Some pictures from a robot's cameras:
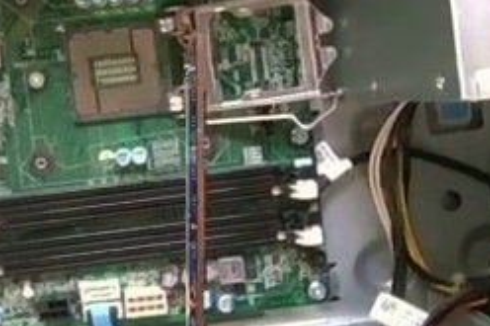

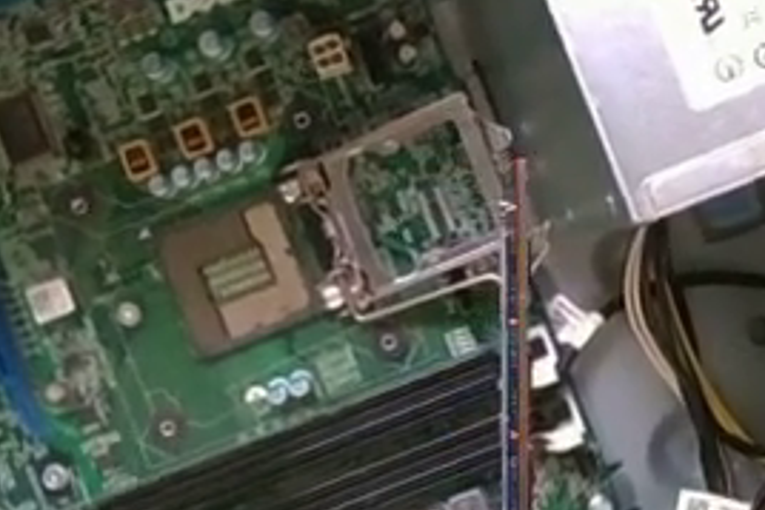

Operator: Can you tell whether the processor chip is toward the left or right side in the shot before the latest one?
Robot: Left
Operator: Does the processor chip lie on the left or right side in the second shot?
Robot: Left
